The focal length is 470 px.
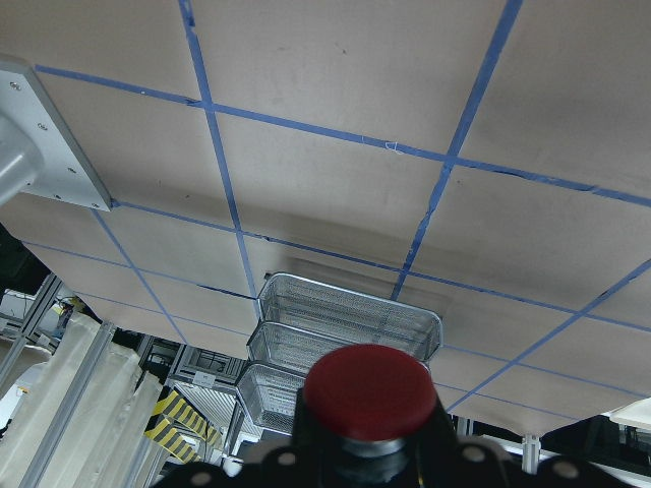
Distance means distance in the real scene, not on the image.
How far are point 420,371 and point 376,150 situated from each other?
0.337 metres

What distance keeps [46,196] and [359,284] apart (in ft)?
1.582

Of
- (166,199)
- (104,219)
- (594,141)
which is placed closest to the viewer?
(594,141)

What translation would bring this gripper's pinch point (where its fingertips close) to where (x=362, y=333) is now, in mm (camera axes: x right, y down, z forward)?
(44, 97, 646)

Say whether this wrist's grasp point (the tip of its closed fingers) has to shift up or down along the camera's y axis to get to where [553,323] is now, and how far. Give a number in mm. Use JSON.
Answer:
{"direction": "down", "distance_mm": 55}

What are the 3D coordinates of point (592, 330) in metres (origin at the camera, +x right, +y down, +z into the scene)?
(0.363, 0.122, 0.649)

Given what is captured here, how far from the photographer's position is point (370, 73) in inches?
14.92

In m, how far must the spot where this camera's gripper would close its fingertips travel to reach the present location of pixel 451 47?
0.280

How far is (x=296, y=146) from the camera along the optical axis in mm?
478

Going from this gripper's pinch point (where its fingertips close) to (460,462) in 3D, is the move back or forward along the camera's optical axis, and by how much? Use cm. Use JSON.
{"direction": "back", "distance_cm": 5.0}

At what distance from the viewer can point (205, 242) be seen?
720 mm

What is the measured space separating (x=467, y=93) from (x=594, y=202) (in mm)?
174

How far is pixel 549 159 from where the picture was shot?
407 mm

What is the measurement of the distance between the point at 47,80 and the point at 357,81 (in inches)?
13.10

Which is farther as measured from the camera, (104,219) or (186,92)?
(104,219)

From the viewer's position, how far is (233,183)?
1.848ft

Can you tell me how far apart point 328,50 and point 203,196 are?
0.984 ft

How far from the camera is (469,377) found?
94.5 cm

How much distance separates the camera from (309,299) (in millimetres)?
727

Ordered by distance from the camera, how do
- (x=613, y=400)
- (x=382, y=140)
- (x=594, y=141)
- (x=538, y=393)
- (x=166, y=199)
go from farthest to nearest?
(x=538, y=393), (x=613, y=400), (x=166, y=199), (x=382, y=140), (x=594, y=141)

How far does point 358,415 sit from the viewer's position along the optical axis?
0.430 ft

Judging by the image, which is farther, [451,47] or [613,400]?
[613,400]

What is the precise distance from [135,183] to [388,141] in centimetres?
36.1

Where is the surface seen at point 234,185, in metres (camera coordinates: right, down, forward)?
(-0.115, -0.069, 0.567)

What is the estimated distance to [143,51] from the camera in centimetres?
42.0

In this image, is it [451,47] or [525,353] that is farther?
[525,353]

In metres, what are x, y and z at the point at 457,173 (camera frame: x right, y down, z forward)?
(0.122, -0.067, 0.451)
